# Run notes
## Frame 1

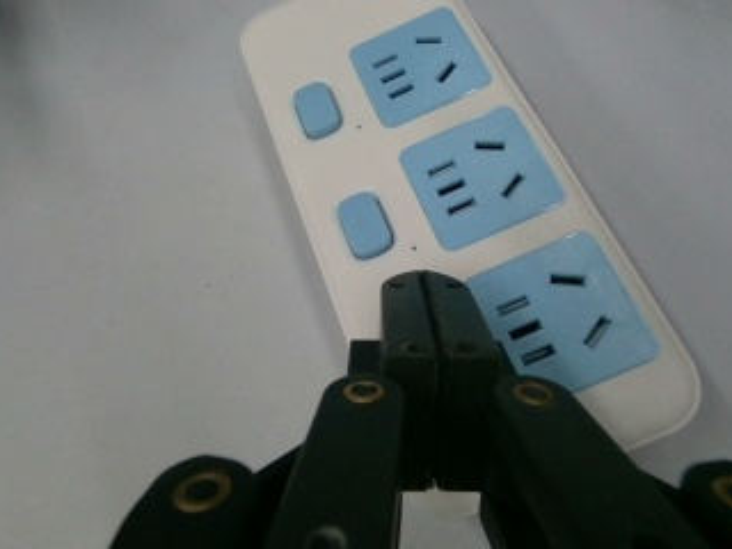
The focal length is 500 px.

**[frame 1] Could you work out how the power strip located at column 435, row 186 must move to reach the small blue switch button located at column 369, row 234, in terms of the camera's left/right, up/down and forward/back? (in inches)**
left 0.7, down 0.5, back 0.1

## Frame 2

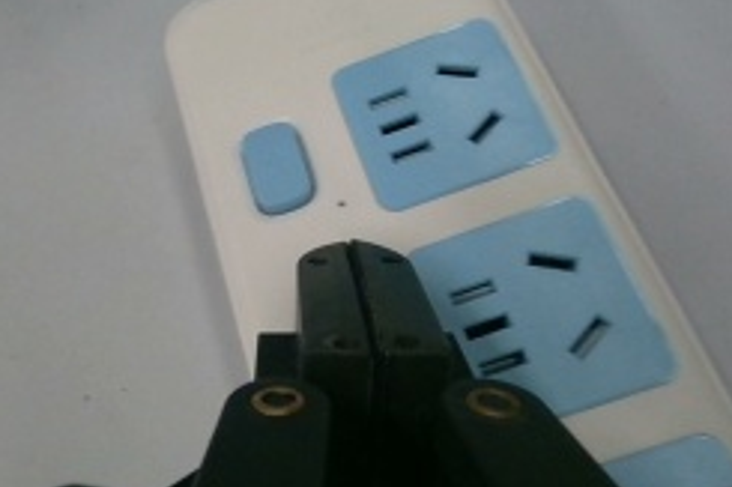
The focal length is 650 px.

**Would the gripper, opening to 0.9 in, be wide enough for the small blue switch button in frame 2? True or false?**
True

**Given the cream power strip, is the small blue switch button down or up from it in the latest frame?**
down

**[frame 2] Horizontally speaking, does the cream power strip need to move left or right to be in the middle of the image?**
right

